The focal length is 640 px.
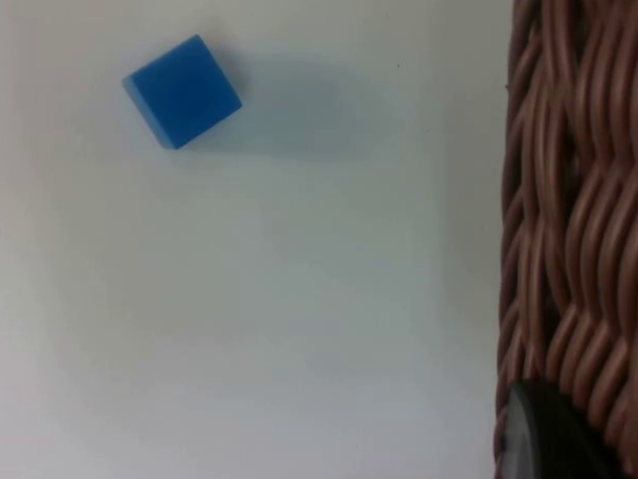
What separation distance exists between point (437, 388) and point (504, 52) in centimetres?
16.9

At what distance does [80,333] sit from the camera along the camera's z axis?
0.843ft

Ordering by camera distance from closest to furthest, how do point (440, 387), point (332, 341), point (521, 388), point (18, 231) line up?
point (521, 388) < point (18, 231) < point (332, 341) < point (440, 387)

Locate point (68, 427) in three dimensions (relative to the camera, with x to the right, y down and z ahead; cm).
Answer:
(-10.0, 7.5, 25.9)

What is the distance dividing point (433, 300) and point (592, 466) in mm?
233

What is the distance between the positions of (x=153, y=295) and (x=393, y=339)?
0.12 m

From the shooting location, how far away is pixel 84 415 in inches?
10.26

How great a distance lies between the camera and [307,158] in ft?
0.93

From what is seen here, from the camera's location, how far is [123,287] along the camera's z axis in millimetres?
261

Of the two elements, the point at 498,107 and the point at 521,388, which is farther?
the point at 498,107

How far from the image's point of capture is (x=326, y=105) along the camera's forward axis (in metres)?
0.28

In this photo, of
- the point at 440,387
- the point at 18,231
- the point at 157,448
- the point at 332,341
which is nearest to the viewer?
the point at 18,231

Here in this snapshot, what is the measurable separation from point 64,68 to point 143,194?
54 millimetres

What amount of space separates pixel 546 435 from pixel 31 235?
0.21 m

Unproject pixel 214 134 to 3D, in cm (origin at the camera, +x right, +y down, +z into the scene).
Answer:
(-4.3, -4.4, 26.8)

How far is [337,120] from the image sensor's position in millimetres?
288

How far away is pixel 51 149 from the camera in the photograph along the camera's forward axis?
0.809 ft

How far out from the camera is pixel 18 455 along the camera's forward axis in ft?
0.83

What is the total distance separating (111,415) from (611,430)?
208mm

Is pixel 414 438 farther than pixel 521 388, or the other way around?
pixel 414 438

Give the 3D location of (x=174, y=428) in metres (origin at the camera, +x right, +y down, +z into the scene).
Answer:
(-0.061, 0.080, 0.275)

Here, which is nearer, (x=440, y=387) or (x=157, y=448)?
(x=157, y=448)

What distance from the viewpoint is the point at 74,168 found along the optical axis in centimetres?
25.0
